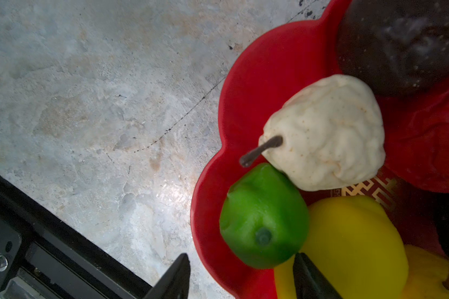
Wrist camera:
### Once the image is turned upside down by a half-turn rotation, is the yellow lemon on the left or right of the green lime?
left

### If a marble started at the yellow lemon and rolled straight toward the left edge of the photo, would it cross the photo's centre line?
yes

